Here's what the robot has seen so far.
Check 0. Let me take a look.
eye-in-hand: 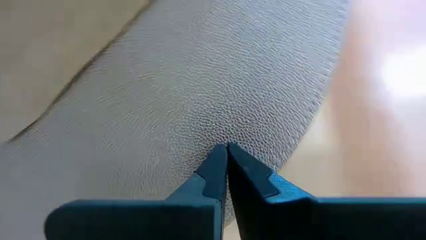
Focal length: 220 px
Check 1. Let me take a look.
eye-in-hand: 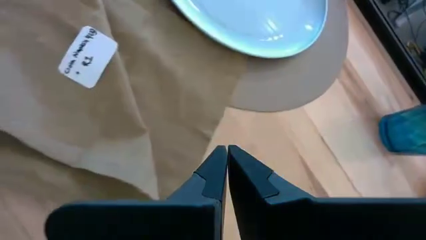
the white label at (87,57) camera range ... 20.9 centimeters.
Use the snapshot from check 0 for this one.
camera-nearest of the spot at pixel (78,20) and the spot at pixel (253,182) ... The spot at pixel (253,182).
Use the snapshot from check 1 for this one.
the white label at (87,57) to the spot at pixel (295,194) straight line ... 22.3 centimeters.
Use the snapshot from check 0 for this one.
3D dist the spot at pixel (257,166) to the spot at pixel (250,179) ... 1.1 centimeters.
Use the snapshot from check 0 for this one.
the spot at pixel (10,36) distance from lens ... 8.6 centimeters.
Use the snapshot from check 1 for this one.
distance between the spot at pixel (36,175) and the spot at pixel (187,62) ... 17.5 centimeters.
